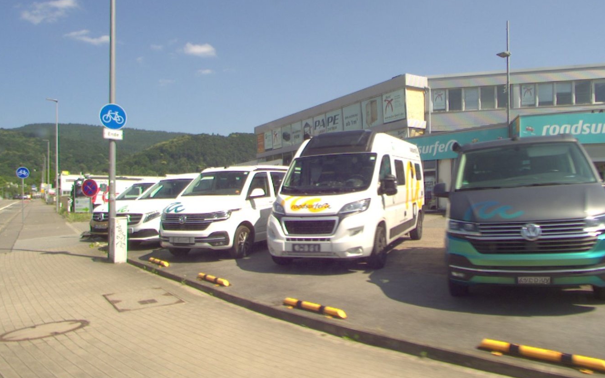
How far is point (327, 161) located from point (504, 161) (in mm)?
3747

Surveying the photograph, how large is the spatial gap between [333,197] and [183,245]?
3437 mm

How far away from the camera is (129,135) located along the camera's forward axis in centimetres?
1069

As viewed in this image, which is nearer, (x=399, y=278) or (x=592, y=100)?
(x=399, y=278)

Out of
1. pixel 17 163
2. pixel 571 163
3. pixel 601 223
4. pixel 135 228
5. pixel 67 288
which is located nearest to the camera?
pixel 601 223

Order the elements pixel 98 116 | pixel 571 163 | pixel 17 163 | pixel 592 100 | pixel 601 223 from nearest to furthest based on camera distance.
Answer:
pixel 601 223, pixel 571 163, pixel 98 116, pixel 17 163, pixel 592 100

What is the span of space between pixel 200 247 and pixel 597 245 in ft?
22.6

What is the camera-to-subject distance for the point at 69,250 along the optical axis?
39.5 ft

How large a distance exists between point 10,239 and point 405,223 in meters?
14.4

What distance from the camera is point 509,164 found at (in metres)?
8.97

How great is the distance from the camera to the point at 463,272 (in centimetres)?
491

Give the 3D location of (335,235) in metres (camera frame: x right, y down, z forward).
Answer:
(0.53, 0.72, 7.12)

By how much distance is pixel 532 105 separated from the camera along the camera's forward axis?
4000cm

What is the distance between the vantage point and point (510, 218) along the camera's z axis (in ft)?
15.6

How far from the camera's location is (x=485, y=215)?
4.85 meters

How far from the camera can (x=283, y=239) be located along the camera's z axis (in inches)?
295

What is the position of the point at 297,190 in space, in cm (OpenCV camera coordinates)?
(-7, 3, 812)

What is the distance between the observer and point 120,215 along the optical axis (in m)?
11.8

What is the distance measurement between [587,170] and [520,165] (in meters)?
2.70

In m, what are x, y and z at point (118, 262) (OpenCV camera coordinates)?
(-4.11, 1.58, 10.12)

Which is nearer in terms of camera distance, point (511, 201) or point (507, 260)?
point (507, 260)

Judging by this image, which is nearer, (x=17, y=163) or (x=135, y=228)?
(x=135, y=228)

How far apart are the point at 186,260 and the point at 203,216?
1.06 m
